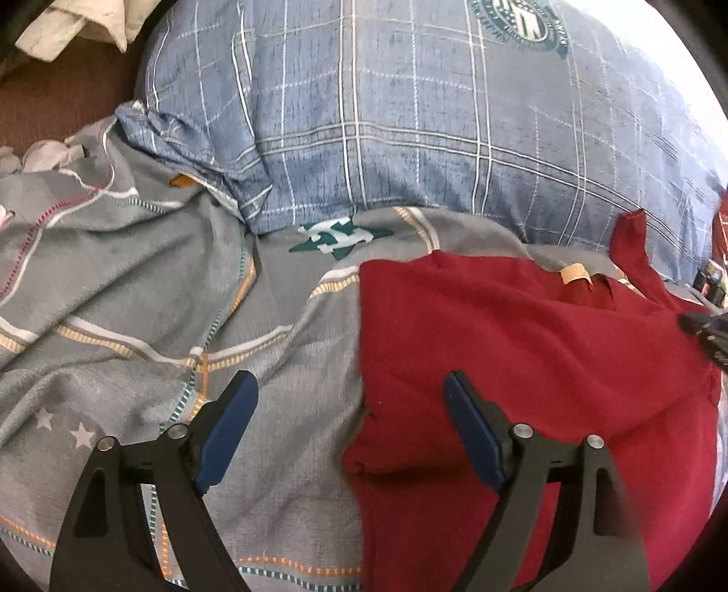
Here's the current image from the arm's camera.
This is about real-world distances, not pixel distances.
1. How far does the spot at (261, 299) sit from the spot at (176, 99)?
approx 0.28 m
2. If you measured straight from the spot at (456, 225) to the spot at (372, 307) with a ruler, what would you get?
Estimated: 0.14 m.
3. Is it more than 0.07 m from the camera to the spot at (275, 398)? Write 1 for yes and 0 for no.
1
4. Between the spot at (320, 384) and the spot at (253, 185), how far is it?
Roughly 0.24 m in a straight line.
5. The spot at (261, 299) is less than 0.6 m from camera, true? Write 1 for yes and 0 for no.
1
